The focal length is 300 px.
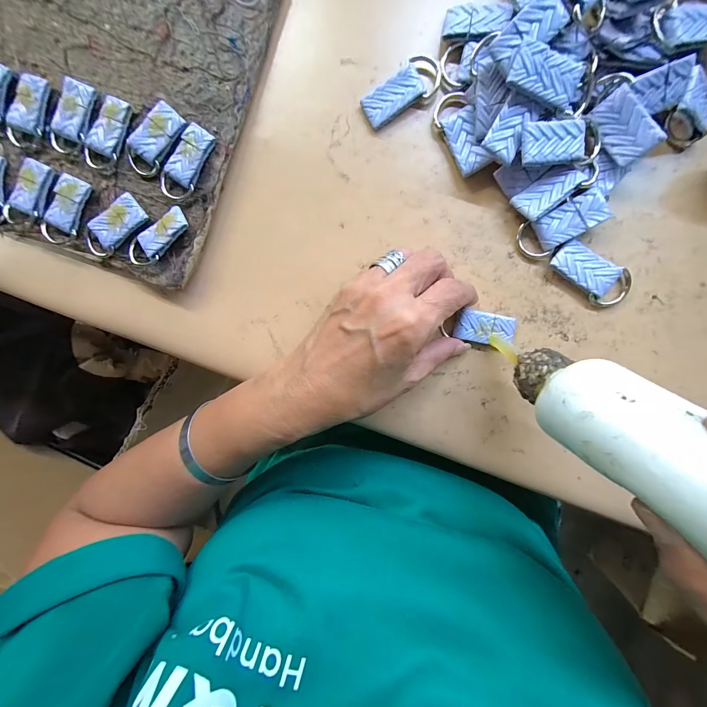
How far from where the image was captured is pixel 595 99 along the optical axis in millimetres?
170

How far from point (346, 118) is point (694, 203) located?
8.53 inches

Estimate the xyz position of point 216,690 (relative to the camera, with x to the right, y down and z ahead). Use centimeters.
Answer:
(-5.3, 13.2, 11.6)

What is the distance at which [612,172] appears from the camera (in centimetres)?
17.2

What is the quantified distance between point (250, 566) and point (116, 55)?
1.091ft

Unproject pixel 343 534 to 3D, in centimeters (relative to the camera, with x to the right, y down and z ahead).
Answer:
(-0.6, 10.3, 16.9)

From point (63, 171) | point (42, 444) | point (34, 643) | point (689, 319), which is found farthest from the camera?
point (42, 444)

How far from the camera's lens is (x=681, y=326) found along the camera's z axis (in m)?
0.183

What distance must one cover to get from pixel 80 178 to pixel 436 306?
260 millimetres

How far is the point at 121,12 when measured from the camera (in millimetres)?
196

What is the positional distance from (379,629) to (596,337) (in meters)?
0.206

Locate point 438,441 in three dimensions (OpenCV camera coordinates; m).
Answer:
(0.058, 0.061, 0.205)

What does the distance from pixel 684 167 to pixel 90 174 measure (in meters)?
0.381

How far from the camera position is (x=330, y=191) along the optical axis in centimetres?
19.7

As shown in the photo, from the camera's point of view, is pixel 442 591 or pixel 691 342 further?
pixel 691 342

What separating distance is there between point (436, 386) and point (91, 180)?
281 millimetres

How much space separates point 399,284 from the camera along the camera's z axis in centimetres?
14.6

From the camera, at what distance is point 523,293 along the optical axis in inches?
7.54

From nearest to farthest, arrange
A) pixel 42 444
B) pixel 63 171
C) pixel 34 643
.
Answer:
pixel 34 643
pixel 63 171
pixel 42 444

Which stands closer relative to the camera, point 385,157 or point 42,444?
point 385,157

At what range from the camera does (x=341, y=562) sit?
15.6cm

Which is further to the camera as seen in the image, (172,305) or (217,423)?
(172,305)

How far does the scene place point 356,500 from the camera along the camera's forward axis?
7.68 inches
